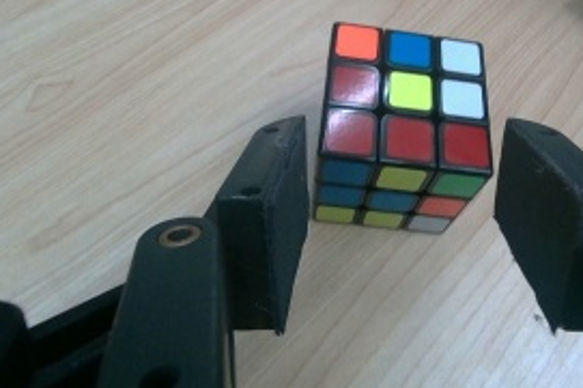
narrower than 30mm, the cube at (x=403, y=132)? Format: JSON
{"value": false}
